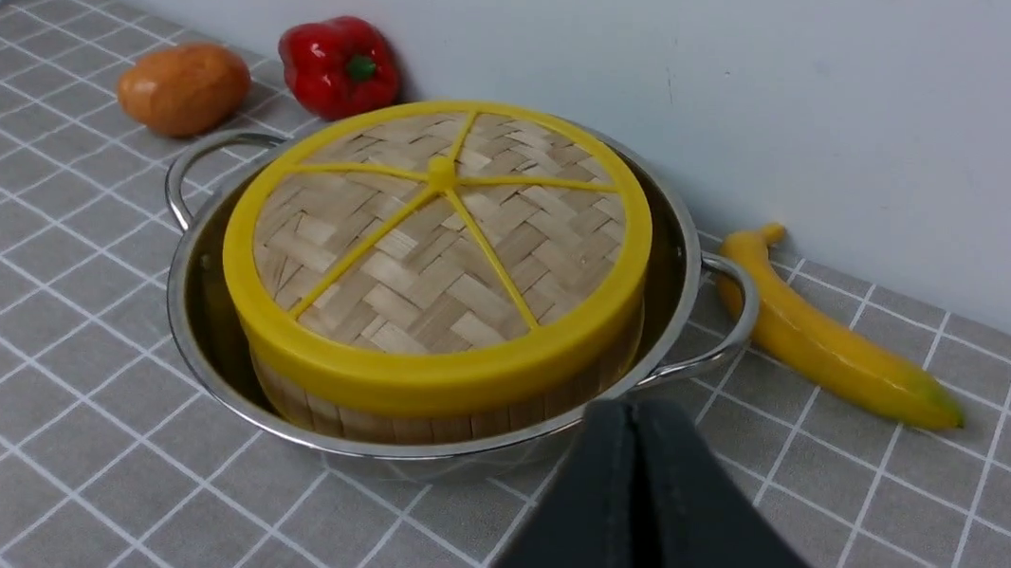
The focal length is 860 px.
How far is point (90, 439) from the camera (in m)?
0.44
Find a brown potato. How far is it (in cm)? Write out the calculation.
Position in the image: (184, 87)
Edges: (123, 108), (248, 72)
Span in pixels = √((248 - 123)² + (108 - 72)²) = 130 px
Real span ≈ 9.3 cm
Distance from the camera = focal length × real span / span in pixels = 860 × 9.3 / 130 = 61.5 cm
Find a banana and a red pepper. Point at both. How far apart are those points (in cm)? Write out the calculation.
Banana: at (854, 370), depth ≈ 46.7 cm
Red pepper: at (336, 54), depth ≈ 64.3 cm
Offset across the image ≈ 39.6 cm
Depth offset = 64.3 - 46.7 = 17.6 cm
Straight-line distance = √(offset across the image² + depth offset²) = √(39.6² + 17.6²) = 43.3 cm
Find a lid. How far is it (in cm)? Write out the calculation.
Position in the image: (437, 239)
Edges: (227, 280), (651, 236)
Span in pixels = √((651 - 227)² + (280 - 236)²) = 426 px
Real span ≈ 21.1 cm
Distance from the camera = focal length × real span / span in pixels = 860 × 21.1 / 426 = 42.6 cm
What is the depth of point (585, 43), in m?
0.58
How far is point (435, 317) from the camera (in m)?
0.40
